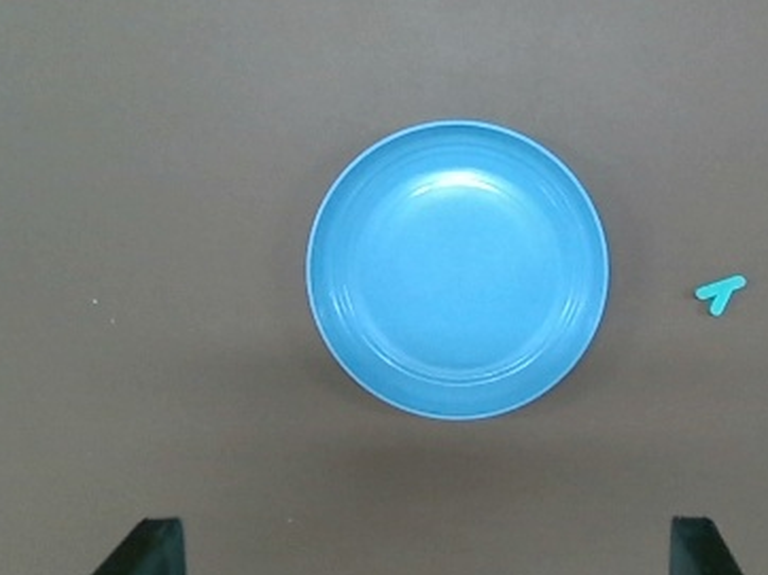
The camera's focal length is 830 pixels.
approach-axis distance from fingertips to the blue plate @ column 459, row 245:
395 mm
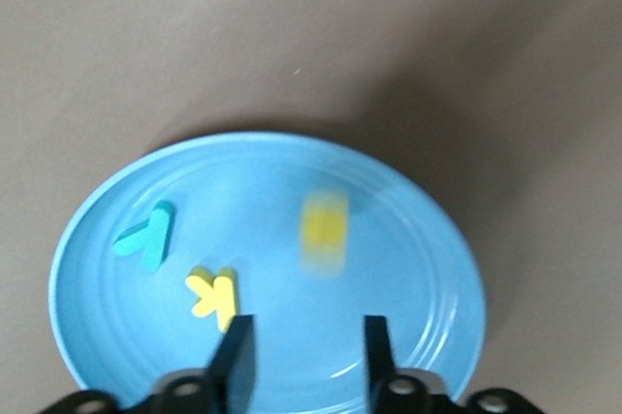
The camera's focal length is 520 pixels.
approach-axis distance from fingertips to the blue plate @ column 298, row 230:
76 mm
